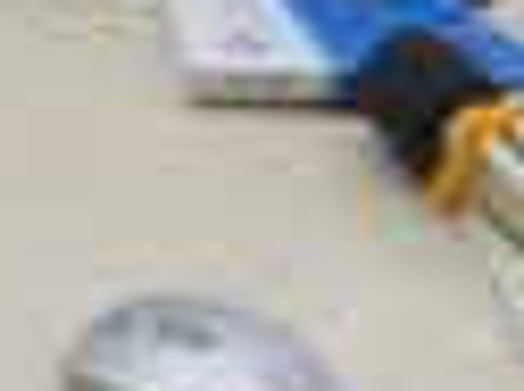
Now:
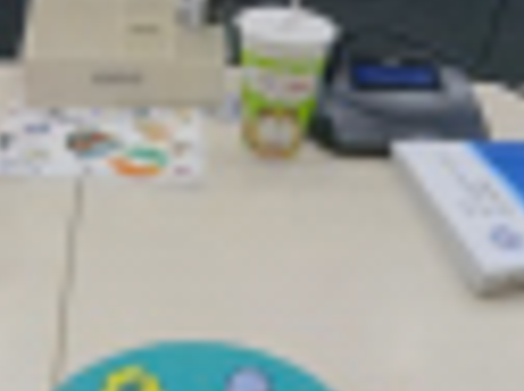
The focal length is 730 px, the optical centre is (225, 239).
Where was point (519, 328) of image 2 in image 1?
[239, 145]
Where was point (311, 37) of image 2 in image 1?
out of view
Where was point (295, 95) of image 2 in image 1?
out of view
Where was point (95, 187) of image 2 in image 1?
out of view
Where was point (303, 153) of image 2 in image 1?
out of view
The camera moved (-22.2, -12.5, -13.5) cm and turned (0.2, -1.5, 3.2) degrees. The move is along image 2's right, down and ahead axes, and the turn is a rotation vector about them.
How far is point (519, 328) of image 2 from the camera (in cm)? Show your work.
In image 1: (239, 145)
Lens distortion: too large to triangulate
Depth ~ 54.9 cm
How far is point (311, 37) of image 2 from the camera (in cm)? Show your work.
In image 1: out of view, so can't triangulate
Depth ~ 63.9 cm
